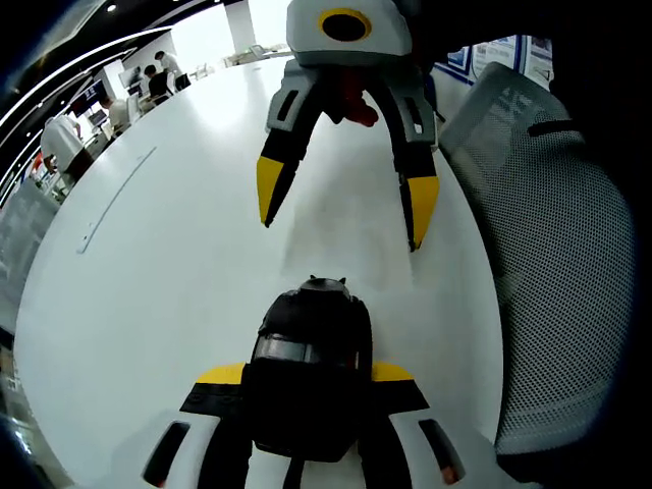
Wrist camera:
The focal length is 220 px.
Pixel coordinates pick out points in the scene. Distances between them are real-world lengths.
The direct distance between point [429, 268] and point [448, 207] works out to 8.3 centimetres.
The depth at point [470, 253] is 16.6 centimetres.
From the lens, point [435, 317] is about 14.3 centimetres away.
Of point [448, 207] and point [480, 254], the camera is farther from point [448, 207].
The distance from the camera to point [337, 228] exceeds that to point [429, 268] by 2.9 centimetres.
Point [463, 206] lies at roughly 19.4 centimetres from the camera.
